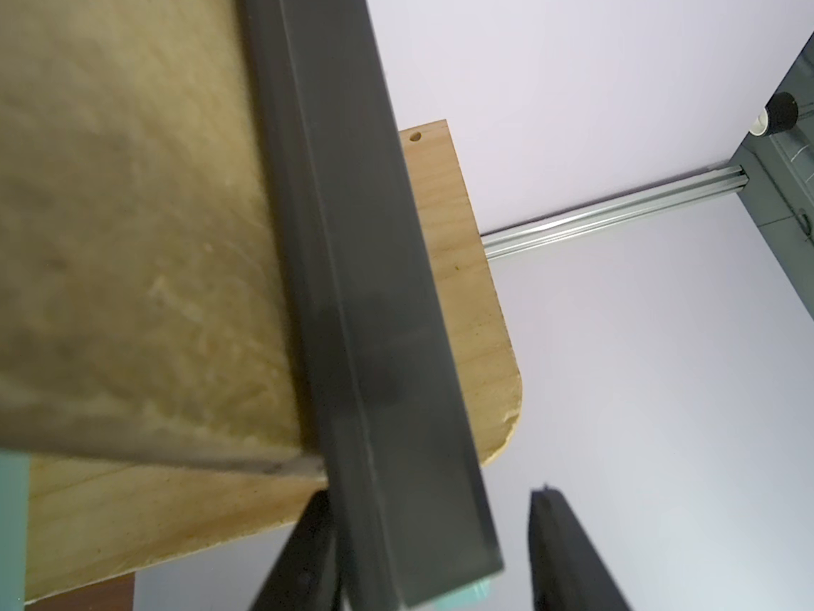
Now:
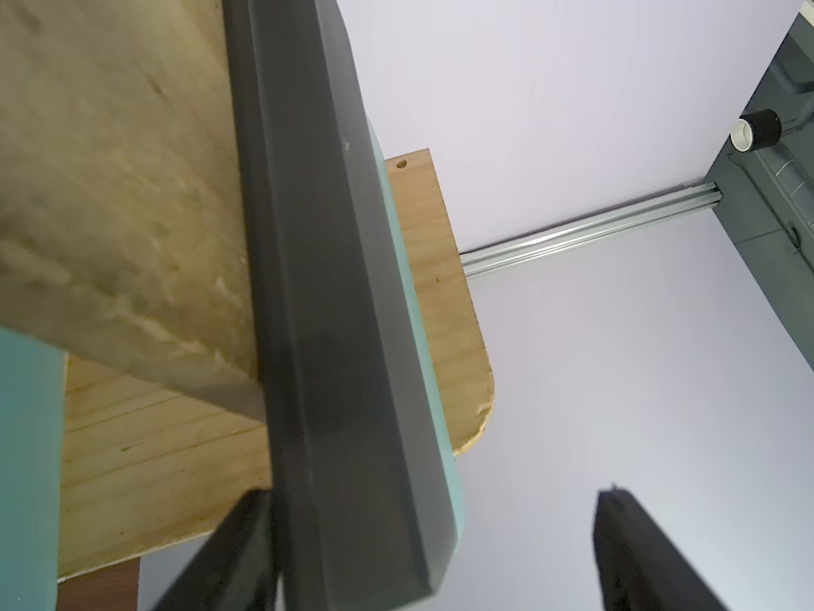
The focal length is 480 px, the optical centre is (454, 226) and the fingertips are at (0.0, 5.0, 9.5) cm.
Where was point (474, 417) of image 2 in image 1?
[500, 426]
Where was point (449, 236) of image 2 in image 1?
[469, 217]
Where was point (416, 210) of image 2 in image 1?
[432, 189]
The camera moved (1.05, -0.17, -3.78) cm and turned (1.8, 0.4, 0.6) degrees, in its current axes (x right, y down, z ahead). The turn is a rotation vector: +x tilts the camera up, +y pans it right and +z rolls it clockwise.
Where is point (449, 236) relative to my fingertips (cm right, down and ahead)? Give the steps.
Match in image 1: (469, 217)
Lens distortion: small
With the camera's turn undone = (469, 217) rotated by (-1.8, -0.4, -0.6) degrees = (466, 232)
Disparity in x = 466 - 449 = 17 px
Pixels from centre = 466 - 454 = 12 px
Depth = (focal length * move right - pixels from centre * move ahead) / disparity = (480 * 1.05 - 12 * (-3.78)) / 17 = (504 - (-45.36)) / 17 = 549.36 / 17 = 32.3 cm
Right of the camera = (x - centre x) * depth / focal length = (449 - 454) * 32.3 / 480 = -0.3 cm
Down from the camera = (y - centre y) * depth / focal length = (236 - 226) * 32.3 / 480 = 0.7 cm
From the fingertips = (right, down, depth) - fingertips = (-0.3, 0.7, 32.3) - (0.0, 5.0, 9.5) = (-0.3, -4.3, 22.8) cm
Would closing now pinch that exact spot? no
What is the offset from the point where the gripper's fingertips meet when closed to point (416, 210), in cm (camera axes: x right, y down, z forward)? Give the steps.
Match in image 1: (432, 189)
Lens distortion: small
With the camera's turn undone = (432, 189) rotated by (-1.8, -0.4, -0.6) degrees = (428, 204)
Disparity in x = 428 - 416 = 12 px
Pixels from centre = 428 - 454 = -26 px
Depth = (focal length * move right - pixels from centre * move ahead) / disparity = (480 * 1.05 - (-26) * (-3.78)) / 12 = (504 - 98.28) / 12 = 405.72 / 12 = 33.8 cm
Right of the camera = (x - centre x) * depth / focal length = (416 - 454) * 33.8 / 480 = -2.7 cm
Down from the camera = (y - centre y) * depth / focal length = (210 - 226) * 33.8 / 480 = -1.1 cm
From the fingertips = (right, down, depth) - fingertips = (-2.7, -1.1, 33.8) - (0.0, 5.0, 9.5) = (-2.7, -6.1, 24.3) cm
Would closing now pinch that exact spot? no
